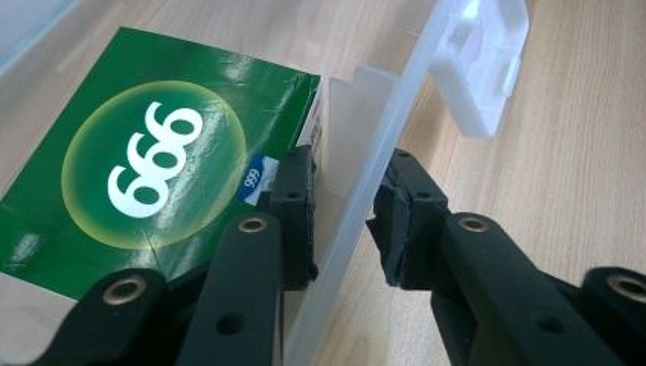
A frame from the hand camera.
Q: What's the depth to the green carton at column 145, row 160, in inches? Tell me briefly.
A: Roughly 3.8 inches from the viewpoint.
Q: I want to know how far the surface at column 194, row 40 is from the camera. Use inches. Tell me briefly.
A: Depth: 8.6 inches.
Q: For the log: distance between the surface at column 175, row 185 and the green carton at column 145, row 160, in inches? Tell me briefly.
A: approx 0.5 inches
